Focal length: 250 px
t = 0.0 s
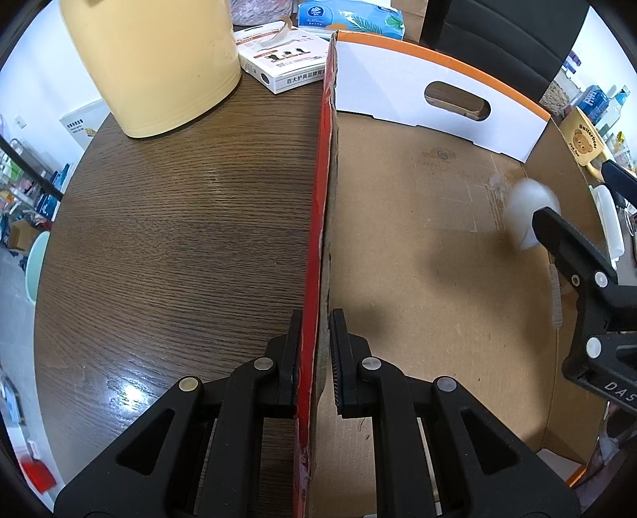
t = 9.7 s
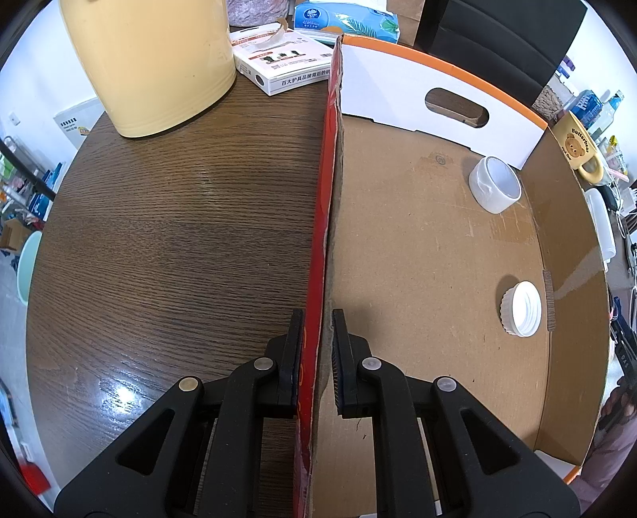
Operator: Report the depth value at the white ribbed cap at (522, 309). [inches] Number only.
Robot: 5.1
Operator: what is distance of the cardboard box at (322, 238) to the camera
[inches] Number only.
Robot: 3.0
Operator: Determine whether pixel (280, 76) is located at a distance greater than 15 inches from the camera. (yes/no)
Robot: No.
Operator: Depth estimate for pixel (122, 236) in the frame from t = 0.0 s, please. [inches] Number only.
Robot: 5.5
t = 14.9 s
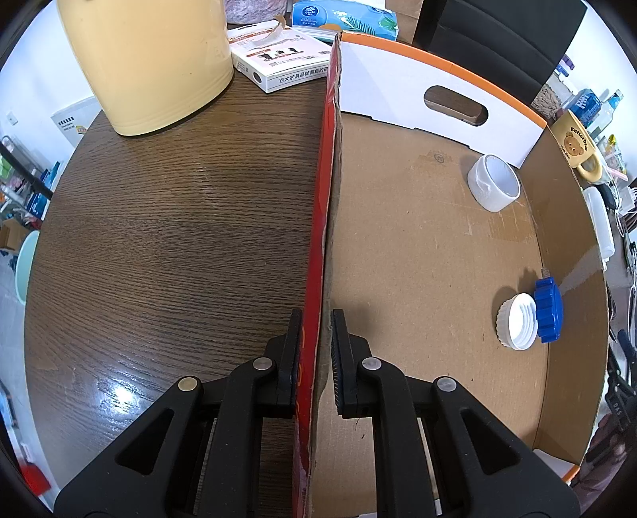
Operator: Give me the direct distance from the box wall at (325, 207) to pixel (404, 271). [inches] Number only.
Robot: 3.4
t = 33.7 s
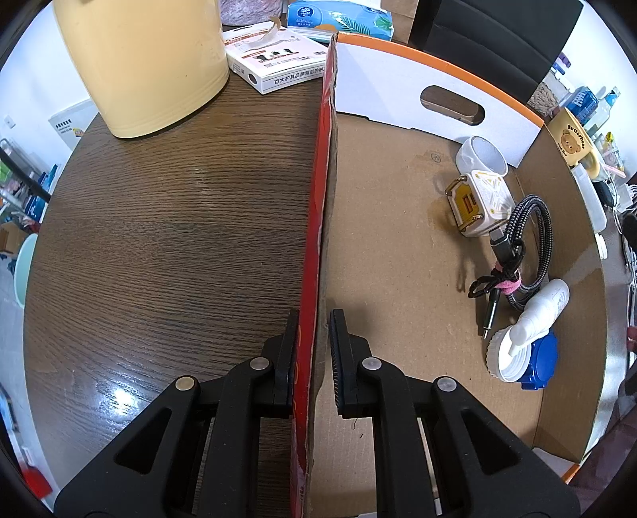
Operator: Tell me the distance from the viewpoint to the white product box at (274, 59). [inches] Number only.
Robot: 6.9
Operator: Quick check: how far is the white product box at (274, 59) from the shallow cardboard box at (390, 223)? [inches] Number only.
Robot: 7.2
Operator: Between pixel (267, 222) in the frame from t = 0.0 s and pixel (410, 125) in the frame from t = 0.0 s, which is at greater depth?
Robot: pixel (410, 125) in the frame from t = 0.0 s
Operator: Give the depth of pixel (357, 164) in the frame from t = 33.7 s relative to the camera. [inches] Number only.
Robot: 6.5
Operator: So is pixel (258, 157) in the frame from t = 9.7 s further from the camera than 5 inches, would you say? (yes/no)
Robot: Yes.
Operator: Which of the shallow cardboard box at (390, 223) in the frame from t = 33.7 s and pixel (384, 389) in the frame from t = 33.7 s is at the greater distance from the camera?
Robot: shallow cardboard box at (390, 223) in the frame from t = 33.7 s
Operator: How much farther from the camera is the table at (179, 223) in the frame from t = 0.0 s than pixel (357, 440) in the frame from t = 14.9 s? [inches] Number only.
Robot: 1.3
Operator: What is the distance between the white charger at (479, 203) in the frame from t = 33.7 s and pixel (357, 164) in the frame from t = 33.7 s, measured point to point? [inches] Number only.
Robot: 3.5
